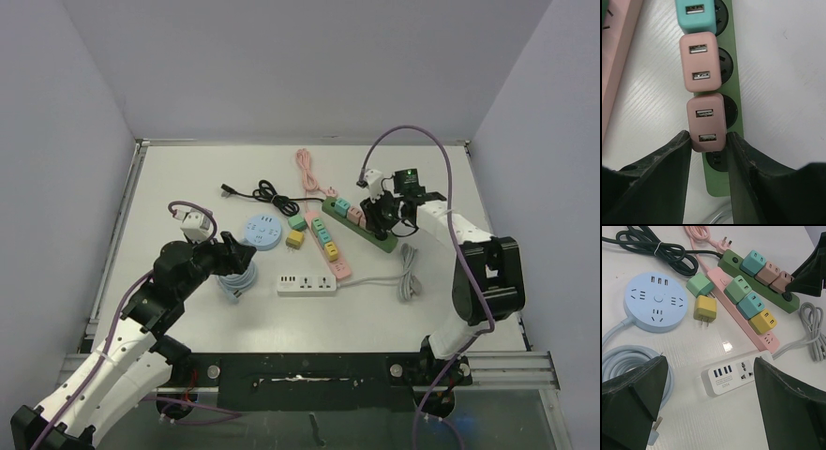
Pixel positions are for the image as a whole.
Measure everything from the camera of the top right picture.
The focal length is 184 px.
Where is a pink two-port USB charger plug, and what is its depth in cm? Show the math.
Position in the image: (706, 123)
Endpoints: (689, 125), (725, 120)
Apparent span = sqrt((725 - 689)^2 + (125 - 120)^2) = 36 px
Real span ≈ 2.6 cm
Distance = focal length * real span / apparent span = 184 * 2.6 / 36 = 13.3 cm
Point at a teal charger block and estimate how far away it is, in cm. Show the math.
Position in the image: (695, 14)
Endpoints: (677, 17), (716, 17)
Apparent span = 716 - 677 = 39 px
Real span ≈ 2.6 cm
Distance = focal length * real span / apparent span = 184 * 2.6 / 39 = 12.3 cm
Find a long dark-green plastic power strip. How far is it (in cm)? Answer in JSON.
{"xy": [719, 182], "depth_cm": 19.4}
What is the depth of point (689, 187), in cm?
22.7
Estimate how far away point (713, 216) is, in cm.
22.9
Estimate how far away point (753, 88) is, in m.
0.20
